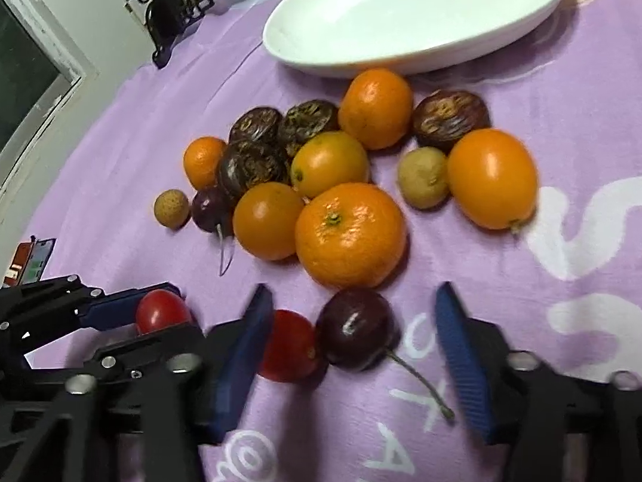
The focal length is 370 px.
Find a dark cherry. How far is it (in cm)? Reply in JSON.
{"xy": [356, 328], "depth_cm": 11.9}
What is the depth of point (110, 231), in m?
0.260
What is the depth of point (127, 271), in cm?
22.2
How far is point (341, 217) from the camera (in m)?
0.136
